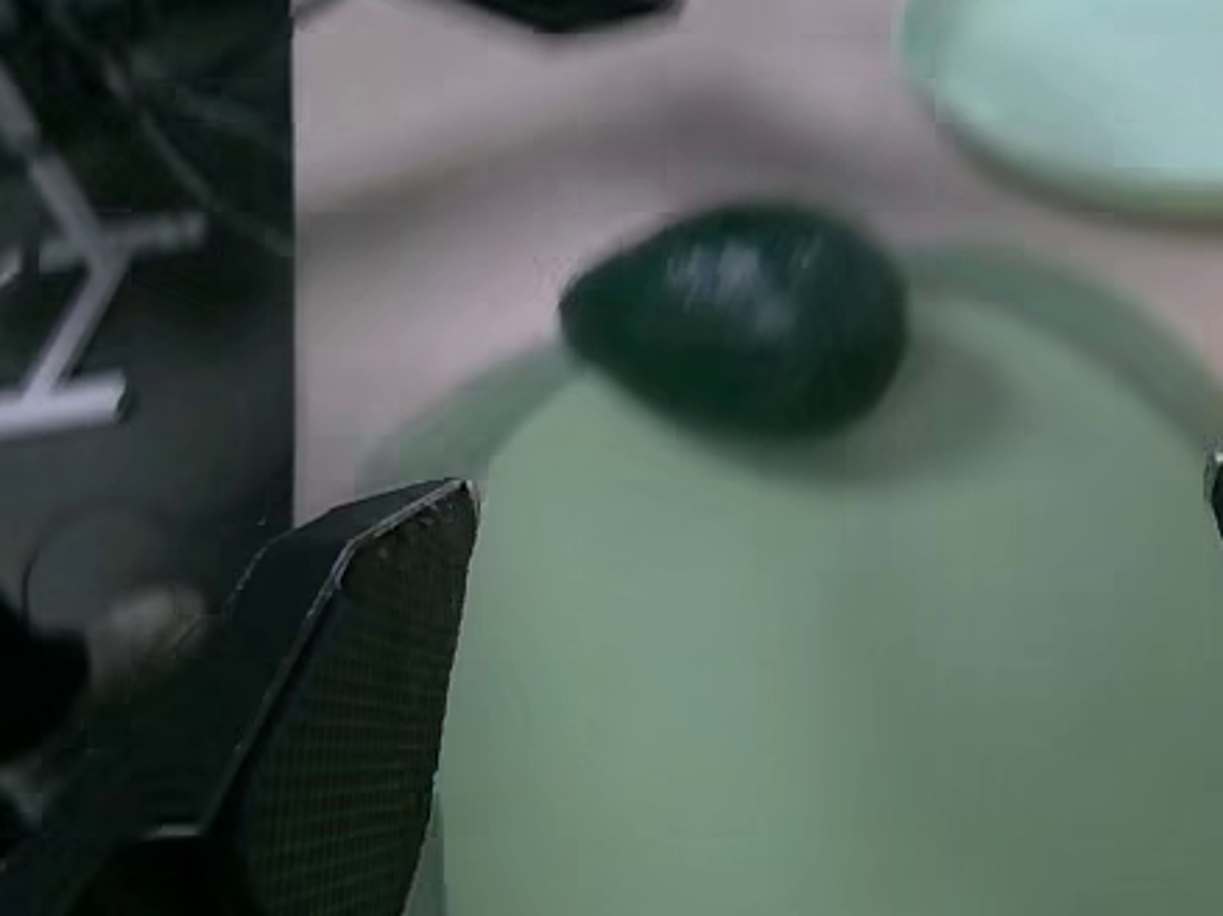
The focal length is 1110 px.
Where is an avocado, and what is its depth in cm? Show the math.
Pixel: (735, 314)
Edge pixels: (559, 321), (908, 321)
Size in pixels = 908 - 559 = 349 px
True size ≈ 7.9 cm
Depth = focal length × true size / size in pixels = 1110 × 7.9 / 349 = 25.1 cm
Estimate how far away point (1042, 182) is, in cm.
30.9
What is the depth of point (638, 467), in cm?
24.9
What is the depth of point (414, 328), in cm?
30.0
